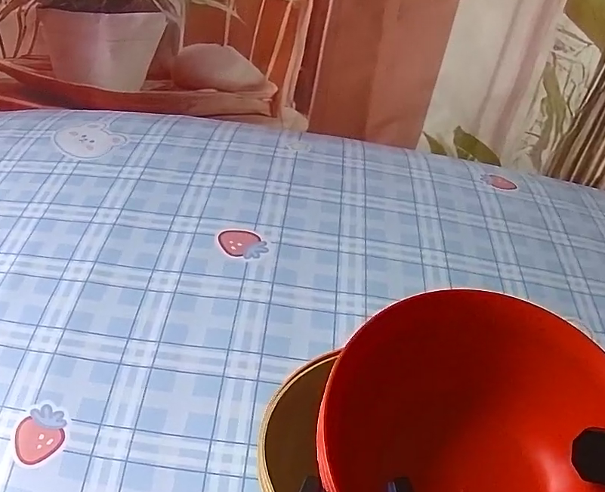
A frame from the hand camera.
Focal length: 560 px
**Report the point-to-point distance between the blue plaid cloth at <124, 300> and pixel <214, 113>.**
306mm

**Where along the depth axis is pixel <97, 205>, counting from the camera?**
327mm

**farther from camera: pixel <391, 12> or the blue plaid cloth at <124, 300>?**
pixel <391, 12>

**Is pixel <177, 99> nearer the camera than the red bowl at <479, 421>, or is it the reverse?**
the red bowl at <479, 421>

